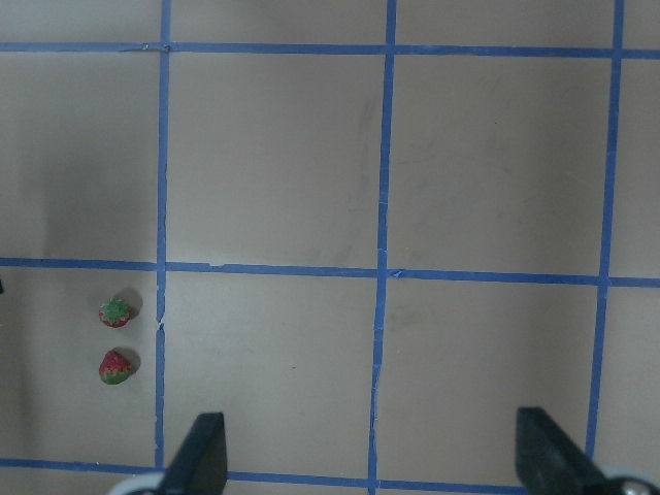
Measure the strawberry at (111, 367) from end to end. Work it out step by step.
Real size ≈ 3.2 cm
Edges: (103, 359), (124, 380)
Size in pixels = sqrt((124 - 103)^2 + (380 - 359)^2) = 30 px
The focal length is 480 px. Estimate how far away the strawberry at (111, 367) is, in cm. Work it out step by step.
Distance from the camera = focal length * real size / size in pixels = 480 * 3.2 / 30 = 51.2 cm
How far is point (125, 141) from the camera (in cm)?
52.6
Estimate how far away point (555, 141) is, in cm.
50.6
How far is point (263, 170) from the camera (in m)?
0.522
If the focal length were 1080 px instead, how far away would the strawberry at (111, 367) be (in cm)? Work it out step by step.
Distance from the camera = focal length * real size / size in pixels = 1080 * 3.2 / 30 = 115.2 cm
